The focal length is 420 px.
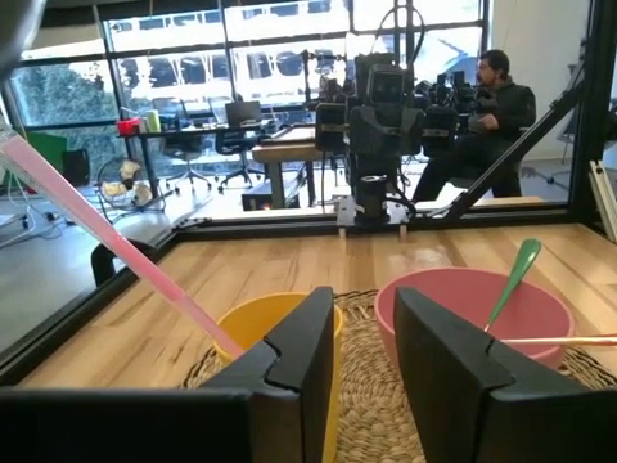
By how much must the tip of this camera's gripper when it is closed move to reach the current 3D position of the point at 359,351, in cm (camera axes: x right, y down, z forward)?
(3.5, 9.9, 30.1)

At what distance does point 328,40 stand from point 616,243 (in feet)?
13.798

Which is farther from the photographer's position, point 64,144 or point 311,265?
point 64,144

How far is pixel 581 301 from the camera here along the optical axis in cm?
47.1

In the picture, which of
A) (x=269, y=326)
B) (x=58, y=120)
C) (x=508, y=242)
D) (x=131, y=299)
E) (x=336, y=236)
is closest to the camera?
(x=269, y=326)

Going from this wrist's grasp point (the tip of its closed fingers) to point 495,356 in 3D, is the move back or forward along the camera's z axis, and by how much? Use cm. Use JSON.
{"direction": "back", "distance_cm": 4.2}

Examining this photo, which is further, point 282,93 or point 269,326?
point 282,93

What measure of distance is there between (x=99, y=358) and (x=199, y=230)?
39.3 cm

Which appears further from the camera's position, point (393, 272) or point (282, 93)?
point (282, 93)

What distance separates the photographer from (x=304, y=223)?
83.7 centimetres

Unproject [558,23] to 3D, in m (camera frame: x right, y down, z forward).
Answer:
(2.419, -2.010, 3.891)

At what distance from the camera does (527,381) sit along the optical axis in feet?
0.191

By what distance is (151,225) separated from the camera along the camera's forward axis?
3638mm

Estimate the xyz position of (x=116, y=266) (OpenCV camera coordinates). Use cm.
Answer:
(-32.5, 6.0, 71.9)

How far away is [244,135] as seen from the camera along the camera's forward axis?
4.468m

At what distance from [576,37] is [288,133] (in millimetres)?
3308

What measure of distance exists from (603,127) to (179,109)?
4514 millimetres

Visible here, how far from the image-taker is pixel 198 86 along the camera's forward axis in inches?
177.82

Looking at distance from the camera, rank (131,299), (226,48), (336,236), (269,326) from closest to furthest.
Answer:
(269,326), (131,299), (336,236), (226,48)

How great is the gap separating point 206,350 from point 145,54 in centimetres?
480.2

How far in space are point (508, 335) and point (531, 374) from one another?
1.099ft

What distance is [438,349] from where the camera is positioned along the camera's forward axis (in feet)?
0.238

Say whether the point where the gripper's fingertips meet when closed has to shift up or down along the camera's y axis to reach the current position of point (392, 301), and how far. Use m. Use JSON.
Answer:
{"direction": "down", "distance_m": 0.043}

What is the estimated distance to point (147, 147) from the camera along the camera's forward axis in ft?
15.034

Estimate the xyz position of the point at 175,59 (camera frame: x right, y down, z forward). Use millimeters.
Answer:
(-1404, -1818, 4474)

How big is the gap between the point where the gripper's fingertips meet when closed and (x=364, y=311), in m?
0.382

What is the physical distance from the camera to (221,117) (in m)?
4.578
